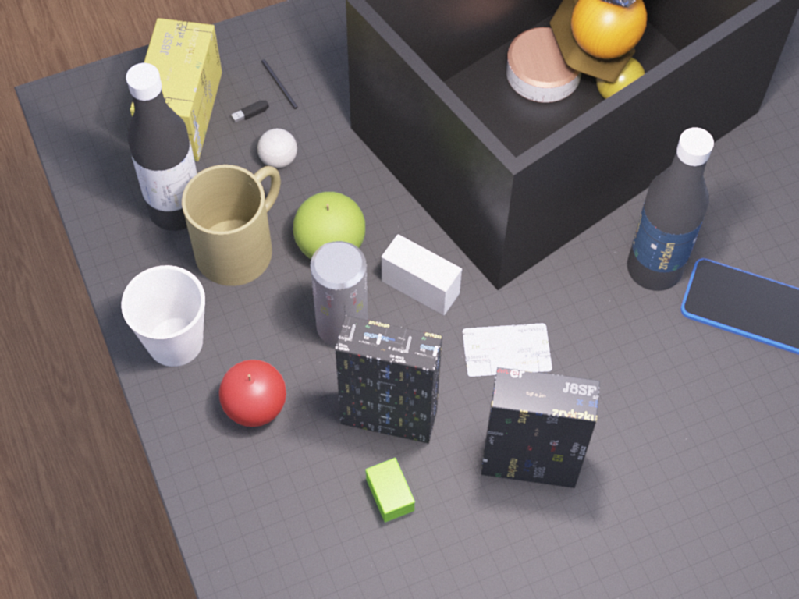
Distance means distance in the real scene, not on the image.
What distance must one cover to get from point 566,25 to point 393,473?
0.531 metres

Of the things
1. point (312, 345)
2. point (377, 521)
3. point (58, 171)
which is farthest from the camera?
point (58, 171)

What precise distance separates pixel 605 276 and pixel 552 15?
351mm

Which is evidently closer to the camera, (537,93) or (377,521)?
(377,521)

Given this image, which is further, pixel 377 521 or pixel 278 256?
pixel 278 256

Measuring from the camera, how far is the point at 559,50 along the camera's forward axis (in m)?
1.590

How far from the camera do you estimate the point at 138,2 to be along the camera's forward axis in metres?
2.527

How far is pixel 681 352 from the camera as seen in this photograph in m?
1.454

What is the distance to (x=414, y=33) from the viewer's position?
149.3 centimetres

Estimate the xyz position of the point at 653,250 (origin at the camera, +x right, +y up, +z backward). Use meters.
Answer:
(0.256, 0.049, -1.423)

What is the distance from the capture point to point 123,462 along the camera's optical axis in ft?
6.923

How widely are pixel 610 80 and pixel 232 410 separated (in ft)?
1.787

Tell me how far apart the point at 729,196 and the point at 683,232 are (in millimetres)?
185

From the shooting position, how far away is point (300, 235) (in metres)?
1.458

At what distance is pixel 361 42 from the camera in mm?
1418

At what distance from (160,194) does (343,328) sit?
0.982 feet

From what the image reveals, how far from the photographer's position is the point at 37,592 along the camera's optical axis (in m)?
2.015

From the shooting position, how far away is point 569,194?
4.642 feet

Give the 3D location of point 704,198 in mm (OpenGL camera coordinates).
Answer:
(294, 97, -1362)

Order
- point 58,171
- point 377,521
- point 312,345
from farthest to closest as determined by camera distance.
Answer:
point 58,171 → point 312,345 → point 377,521

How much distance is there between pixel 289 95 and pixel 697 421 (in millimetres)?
581

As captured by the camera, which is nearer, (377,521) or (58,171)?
(377,521)

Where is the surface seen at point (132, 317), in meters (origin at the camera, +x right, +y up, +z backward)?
(-0.264, -0.017, -1.396)
